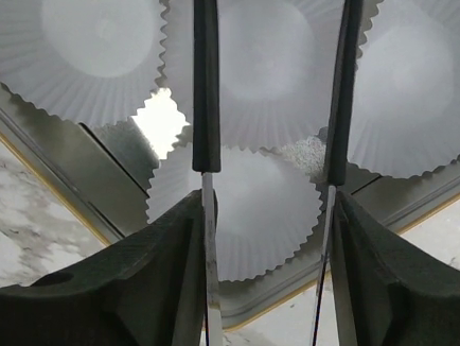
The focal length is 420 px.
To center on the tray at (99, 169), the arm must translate left.
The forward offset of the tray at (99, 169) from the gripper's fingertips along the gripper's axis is 38 millimetres.
